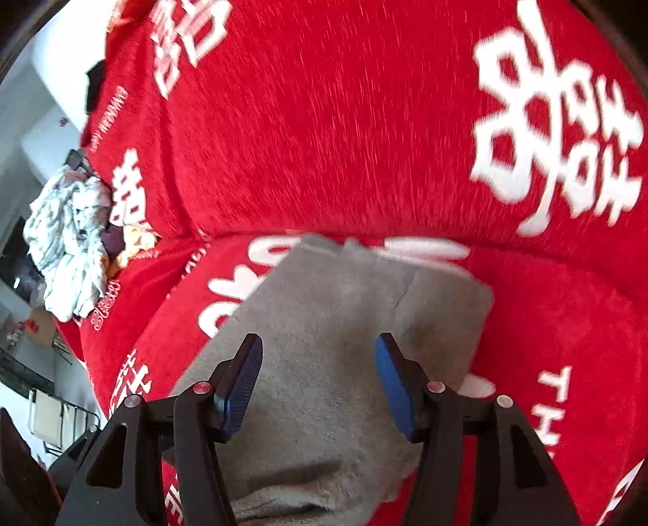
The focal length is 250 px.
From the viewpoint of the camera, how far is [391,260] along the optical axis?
229 mm

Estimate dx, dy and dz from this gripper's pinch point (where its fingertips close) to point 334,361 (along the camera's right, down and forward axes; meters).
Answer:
(0.011, 0.025, 0.043)

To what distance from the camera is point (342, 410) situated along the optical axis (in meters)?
0.15

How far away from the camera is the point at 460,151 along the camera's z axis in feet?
0.47

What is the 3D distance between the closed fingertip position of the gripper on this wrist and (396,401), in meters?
0.06

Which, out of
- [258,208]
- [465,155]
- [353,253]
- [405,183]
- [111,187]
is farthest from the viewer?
[111,187]

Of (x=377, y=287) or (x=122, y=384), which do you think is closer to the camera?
(x=377, y=287)

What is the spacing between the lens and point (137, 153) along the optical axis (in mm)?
414

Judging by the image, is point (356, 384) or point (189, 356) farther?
point (189, 356)

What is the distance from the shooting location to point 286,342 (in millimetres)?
191

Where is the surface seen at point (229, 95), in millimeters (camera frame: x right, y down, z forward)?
(-96, -196, 206)

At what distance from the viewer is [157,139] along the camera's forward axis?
0.32 metres

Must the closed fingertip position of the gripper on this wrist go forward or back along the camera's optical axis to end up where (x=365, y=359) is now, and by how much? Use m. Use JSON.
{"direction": "forward", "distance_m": 0.038}

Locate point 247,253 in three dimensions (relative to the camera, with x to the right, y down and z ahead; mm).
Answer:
(-114, -37, 392)

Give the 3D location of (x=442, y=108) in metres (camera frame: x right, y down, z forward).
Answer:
(0.088, -0.119, 0.130)

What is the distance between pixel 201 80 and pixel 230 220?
0.22m

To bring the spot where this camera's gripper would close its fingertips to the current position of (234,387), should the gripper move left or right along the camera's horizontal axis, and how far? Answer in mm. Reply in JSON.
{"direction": "left", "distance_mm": 30}

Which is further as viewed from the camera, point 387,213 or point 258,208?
point 258,208

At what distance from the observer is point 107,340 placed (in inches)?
17.19

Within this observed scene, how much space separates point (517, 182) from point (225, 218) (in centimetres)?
38.0

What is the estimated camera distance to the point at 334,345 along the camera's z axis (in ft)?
0.59

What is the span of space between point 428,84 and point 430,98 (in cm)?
1.2

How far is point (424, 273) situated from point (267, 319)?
0.14m

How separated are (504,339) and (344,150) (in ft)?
0.70

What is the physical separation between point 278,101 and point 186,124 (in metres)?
0.17

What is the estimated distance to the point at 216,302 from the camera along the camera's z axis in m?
0.34

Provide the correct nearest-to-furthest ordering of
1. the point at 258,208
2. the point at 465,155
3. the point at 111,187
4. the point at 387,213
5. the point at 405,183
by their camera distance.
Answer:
the point at 465,155
the point at 405,183
the point at 387,213
the point at 258,208
the point at 111,187
